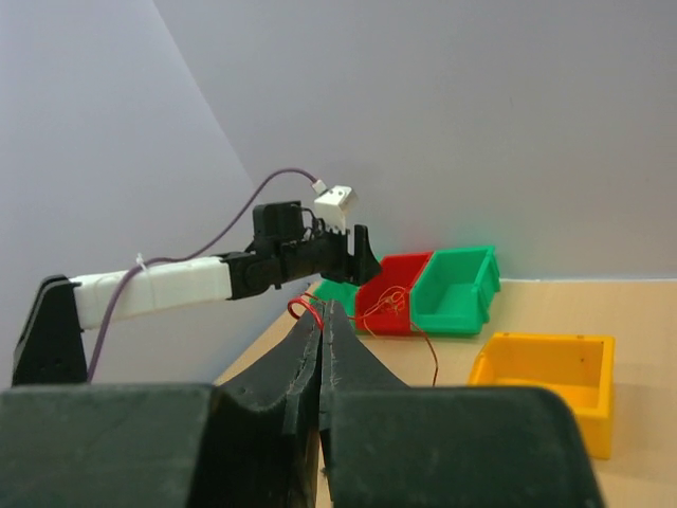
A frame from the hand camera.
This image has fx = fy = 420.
What is the depth value of pixel x=409, y=30 in mm?
637

Is pixel x=250, y=308 more distant from the camera than 2000 millimeters?
No.

How far does pixel x=437, y=184 lie from the point of view of this shot in mm?
768

What depth does the camera see pixel x=492, y=323 at in mm?
695

How far is pixel x=278, y=322 from me, looking through this camera in mm?
1021

Say the depth of pixel x=99, y=88. [mm]
815

Tell me the distance between the camera and pixel x=386, y=350. [mm]
745

